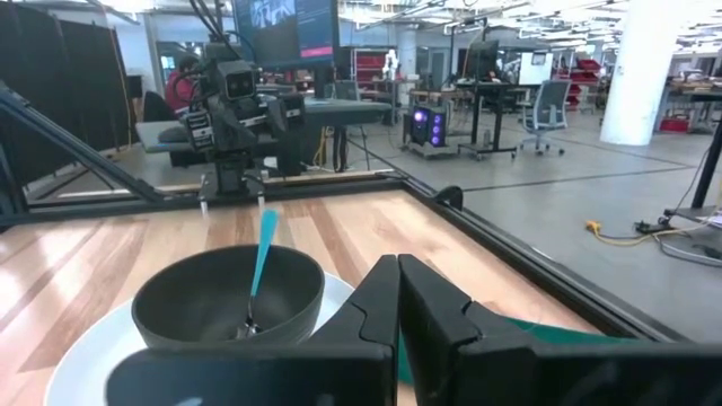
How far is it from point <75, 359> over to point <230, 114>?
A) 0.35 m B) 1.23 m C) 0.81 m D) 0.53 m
A

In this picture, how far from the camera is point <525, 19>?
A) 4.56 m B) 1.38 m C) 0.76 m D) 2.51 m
A

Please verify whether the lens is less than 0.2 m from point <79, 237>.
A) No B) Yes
A

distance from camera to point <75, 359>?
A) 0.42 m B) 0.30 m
B

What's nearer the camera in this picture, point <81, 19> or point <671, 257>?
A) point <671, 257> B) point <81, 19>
A

